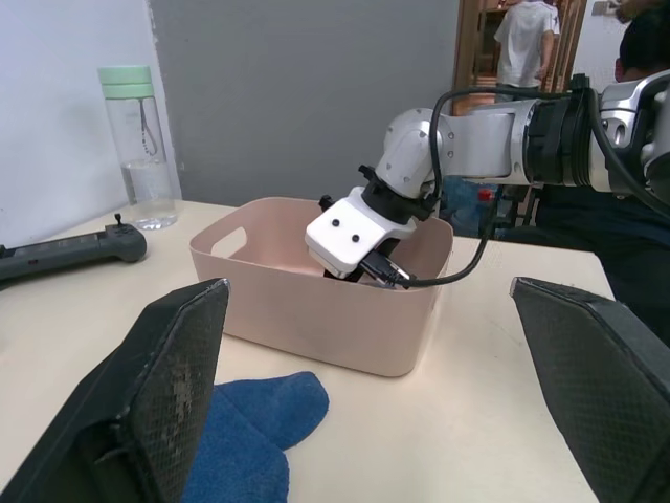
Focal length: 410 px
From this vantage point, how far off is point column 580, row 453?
About 2.9 inches.
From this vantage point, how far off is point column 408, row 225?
About 13.6 inches.
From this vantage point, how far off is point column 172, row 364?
About 2.6 inches.
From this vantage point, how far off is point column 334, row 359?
About 14.6 inches.
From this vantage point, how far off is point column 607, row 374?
About 2.7 inches.
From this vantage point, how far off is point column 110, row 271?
About 21.8 inches.
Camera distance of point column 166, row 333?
About 2.7 inches.
